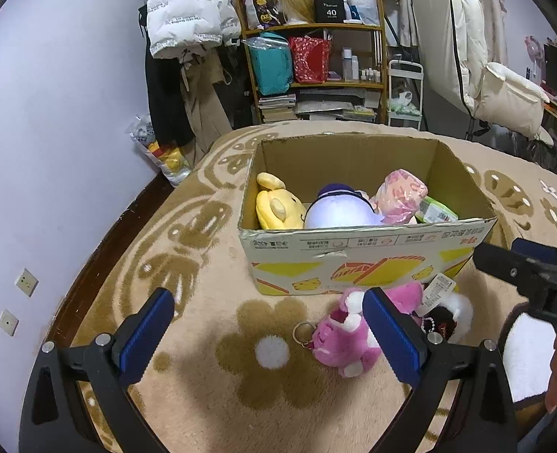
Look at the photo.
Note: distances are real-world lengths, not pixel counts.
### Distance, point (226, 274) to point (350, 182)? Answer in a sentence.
The estimated distance from point (350, 182) to point (226, 274) is 19.7 cm.

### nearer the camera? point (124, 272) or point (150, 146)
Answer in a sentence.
From the camera's viewpoint, the closer of point (124, 272) and point (150, 146) is point (124, 272).

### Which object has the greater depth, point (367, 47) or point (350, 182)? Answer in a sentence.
Of point (367, 47) and point (350, 182), the camera is farther from point (367, 47).

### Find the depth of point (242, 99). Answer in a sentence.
The distance from the camera to point (242, 99) is 109.8 cm.

